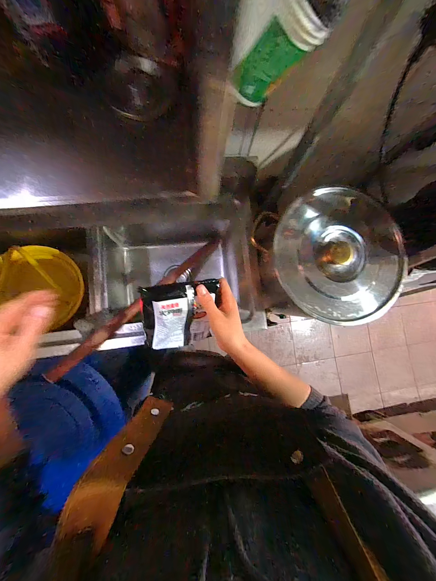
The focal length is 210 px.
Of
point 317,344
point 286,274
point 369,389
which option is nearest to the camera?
point 286,274

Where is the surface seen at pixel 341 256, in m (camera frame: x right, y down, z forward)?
(0.328, -0.091, 0.549)

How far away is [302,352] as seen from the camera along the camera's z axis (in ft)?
5.241

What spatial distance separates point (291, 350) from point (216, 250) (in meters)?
1.111

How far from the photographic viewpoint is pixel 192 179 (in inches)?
29.11

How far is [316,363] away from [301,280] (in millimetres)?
1343

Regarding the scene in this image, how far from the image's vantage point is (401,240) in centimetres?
55.6

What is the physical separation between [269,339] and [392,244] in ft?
3.628

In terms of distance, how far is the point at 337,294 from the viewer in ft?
1.766

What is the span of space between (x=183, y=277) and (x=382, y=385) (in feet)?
6.467

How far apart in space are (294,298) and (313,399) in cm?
23.3

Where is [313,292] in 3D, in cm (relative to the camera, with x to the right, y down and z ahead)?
(24.6, 0.5, 53.4)

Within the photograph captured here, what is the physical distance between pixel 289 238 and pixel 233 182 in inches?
11.87

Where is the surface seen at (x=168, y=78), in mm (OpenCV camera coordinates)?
(-130, -558, 542)

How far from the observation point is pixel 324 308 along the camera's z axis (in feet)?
1.741

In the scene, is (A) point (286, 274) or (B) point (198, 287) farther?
(A) point (286, 274)

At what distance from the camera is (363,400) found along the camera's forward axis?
5.955 feet

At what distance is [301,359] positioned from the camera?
1.589 meters

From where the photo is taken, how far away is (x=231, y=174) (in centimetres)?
66.0

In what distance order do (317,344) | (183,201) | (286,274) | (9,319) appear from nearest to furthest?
(9,319)
(286,274)
(183,201)
(317,344)

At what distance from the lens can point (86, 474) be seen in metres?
0.170

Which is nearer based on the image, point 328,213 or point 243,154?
point 328,213

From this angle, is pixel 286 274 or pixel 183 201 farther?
pixel 183 201
